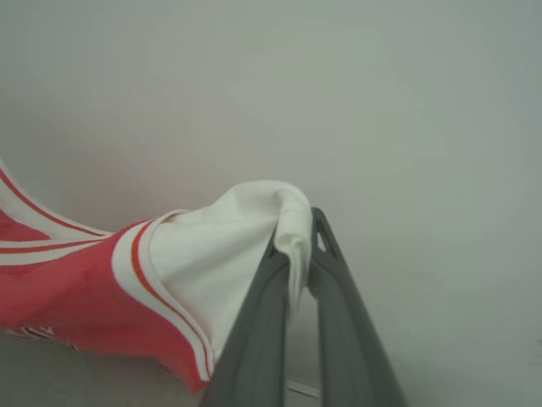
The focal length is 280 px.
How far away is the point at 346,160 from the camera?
263 millimetres

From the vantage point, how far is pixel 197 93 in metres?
0.265

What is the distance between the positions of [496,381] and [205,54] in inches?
23.03

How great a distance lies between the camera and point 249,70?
9.58 inches

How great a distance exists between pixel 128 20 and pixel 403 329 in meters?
0.470

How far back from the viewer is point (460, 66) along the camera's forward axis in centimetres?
20.1

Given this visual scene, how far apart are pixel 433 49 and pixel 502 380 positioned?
1.583 ft

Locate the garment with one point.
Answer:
(53,282)

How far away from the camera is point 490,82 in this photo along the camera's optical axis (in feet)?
0.658

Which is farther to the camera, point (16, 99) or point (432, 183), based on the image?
point (16, 99)

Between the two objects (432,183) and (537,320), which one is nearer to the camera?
(432,183)

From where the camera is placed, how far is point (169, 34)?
0.803 feet

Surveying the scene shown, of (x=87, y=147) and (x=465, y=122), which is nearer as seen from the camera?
(x=465, y=122)

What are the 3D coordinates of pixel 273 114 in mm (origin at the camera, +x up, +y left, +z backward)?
(83, -3, -258)

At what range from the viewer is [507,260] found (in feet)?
0.901

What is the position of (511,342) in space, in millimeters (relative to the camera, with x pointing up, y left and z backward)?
(-190, -326, -332)

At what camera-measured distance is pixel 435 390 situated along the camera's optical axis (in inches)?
16.13

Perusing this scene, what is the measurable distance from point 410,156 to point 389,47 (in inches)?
3.78
